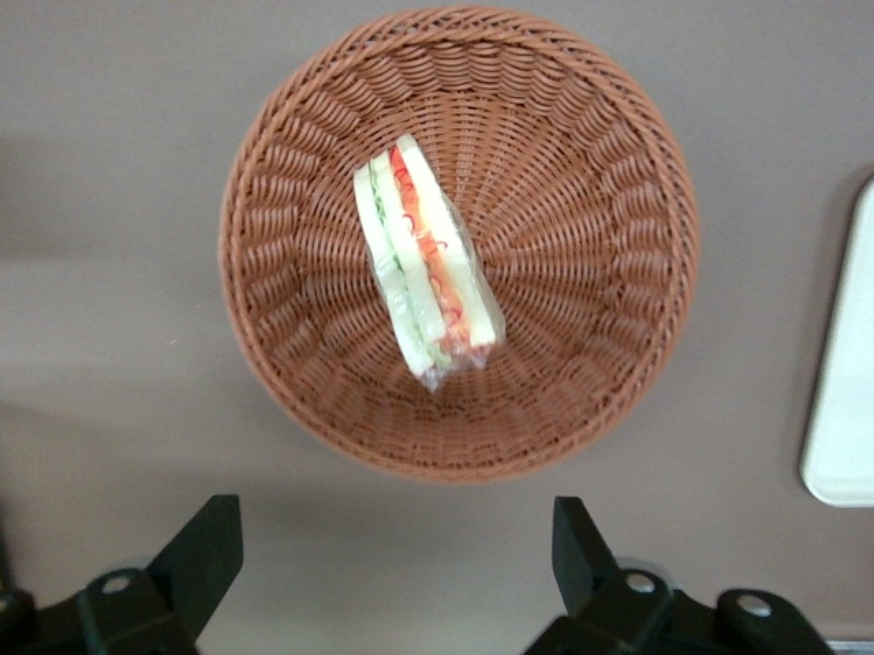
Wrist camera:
**Would a small pan to the right move the cream tray at 847,396 closer to the edge of the picture?
A. no
B. yes**
A. no

**On a centred gripper, which side is a bumper pad against the round reddish-brown basket at 587,343 least needed, left or right?
A. right
B. left**
B. left

**Which direction, left or right, would a camera pan that heads away from the round reddish-brown basket at 587,343?
A. left
B. right**
A. left

